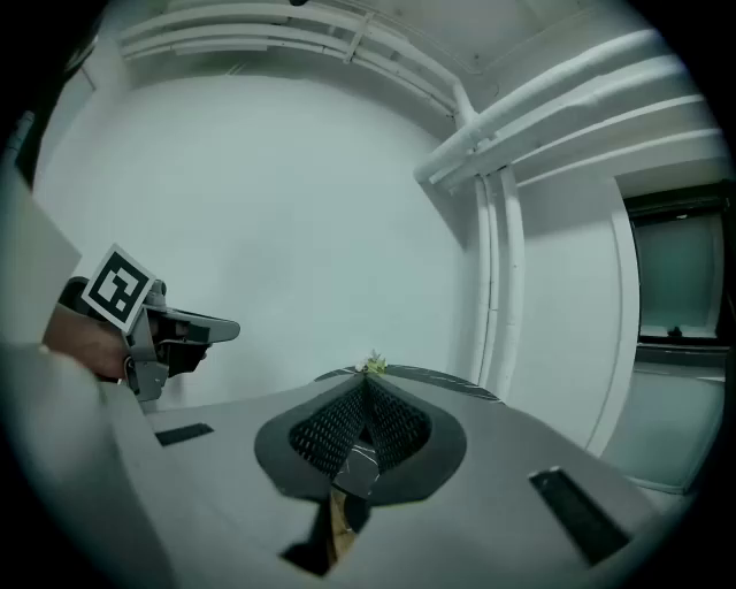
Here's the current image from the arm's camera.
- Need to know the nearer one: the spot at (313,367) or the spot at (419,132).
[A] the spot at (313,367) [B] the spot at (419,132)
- A
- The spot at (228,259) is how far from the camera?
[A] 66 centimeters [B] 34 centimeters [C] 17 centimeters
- A
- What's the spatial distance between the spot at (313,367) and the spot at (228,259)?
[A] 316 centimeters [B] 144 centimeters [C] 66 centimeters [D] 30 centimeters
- C
